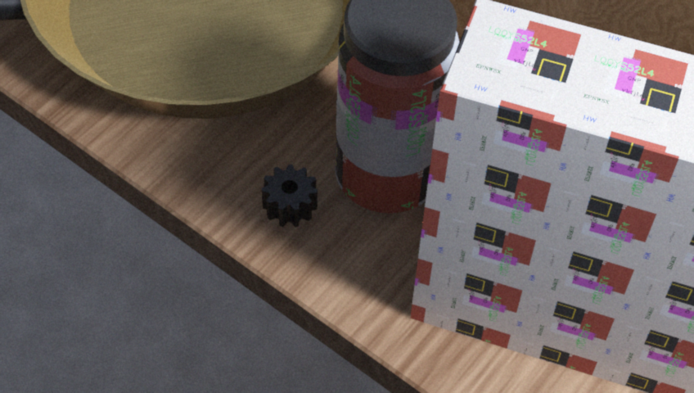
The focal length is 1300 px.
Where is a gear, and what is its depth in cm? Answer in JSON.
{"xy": [290, 196], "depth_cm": 78.2}
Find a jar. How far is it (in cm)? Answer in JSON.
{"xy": [390, 98], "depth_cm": 70.0}
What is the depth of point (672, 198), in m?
0.59
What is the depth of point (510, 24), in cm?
60.5
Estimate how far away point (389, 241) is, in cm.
78.8
